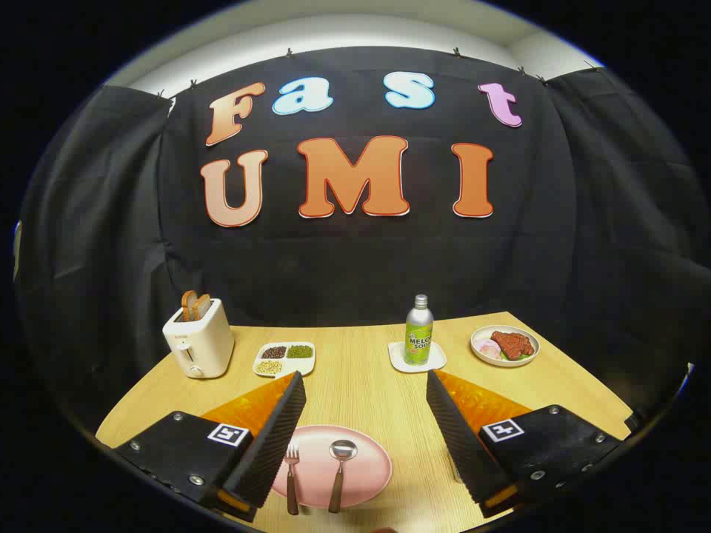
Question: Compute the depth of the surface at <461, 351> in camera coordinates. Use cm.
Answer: 55.2 cm.

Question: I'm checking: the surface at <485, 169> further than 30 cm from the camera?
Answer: Yes.

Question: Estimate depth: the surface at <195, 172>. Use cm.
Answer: 73.2 cm.

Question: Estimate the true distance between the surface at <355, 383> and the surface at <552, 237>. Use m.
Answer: 0.909 m.

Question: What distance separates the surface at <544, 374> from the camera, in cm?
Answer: 37.3 cm.

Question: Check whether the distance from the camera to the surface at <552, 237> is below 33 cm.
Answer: No.

